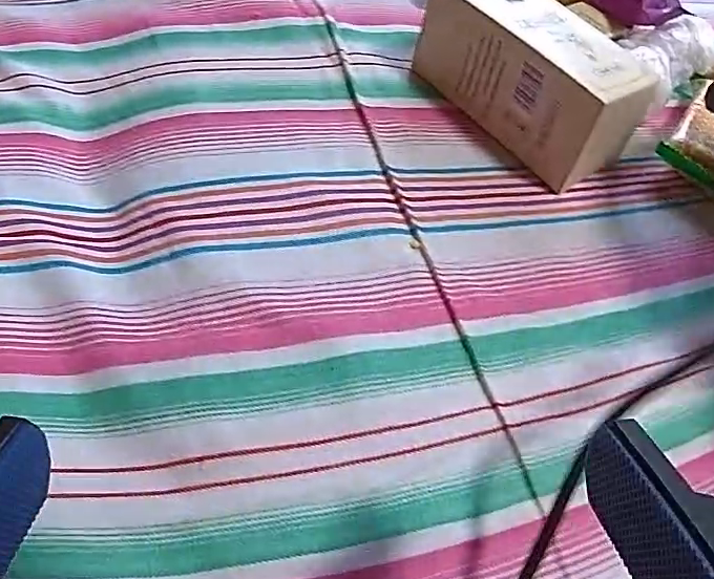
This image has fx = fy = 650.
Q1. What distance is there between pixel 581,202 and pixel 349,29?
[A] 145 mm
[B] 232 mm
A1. A

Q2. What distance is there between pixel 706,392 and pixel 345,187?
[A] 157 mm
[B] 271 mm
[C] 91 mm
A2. A

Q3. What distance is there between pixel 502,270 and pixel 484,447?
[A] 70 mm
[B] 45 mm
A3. A

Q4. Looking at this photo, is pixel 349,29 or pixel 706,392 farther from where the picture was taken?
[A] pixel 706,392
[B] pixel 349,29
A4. B

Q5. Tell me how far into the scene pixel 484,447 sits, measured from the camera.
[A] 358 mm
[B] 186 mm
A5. B

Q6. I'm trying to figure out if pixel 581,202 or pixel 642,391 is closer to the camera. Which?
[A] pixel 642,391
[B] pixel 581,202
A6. A

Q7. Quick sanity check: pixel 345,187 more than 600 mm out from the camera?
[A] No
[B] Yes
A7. A

